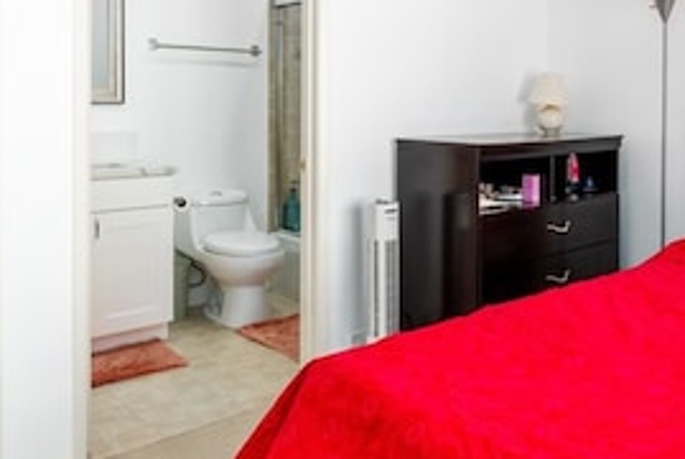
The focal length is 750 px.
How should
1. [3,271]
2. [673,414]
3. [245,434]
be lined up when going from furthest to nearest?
[245,434] > [3,271] > [673,414]

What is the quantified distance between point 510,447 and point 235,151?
3.65 meters

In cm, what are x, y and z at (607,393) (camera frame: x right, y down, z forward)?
(51, 31, 141)

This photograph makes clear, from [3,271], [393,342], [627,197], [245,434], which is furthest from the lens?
[627,197]

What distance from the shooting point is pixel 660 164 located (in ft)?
10.8

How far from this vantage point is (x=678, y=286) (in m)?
2.12

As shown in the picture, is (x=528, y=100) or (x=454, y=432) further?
(x=528, y=100)

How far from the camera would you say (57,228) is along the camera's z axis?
251cm

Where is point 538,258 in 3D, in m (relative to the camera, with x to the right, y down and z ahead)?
(0.84, 0.12, 3.13)

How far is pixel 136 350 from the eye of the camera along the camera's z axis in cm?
387

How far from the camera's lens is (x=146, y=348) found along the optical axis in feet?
12.8

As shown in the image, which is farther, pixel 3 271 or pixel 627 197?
pixel 627 197

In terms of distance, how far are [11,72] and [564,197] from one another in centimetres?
219

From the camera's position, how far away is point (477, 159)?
2.85 m

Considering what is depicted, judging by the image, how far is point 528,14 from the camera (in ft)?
12.1

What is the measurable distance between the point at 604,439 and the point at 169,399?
2.33 meters

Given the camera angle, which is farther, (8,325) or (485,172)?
(485,172)

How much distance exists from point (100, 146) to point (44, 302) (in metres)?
1.79

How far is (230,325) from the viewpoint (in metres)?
4.18

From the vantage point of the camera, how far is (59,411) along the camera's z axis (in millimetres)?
2601

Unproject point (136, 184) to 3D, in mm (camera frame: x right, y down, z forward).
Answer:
(-931, -233, 3787)

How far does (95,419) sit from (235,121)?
2.05m

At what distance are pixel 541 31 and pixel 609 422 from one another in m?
2.87
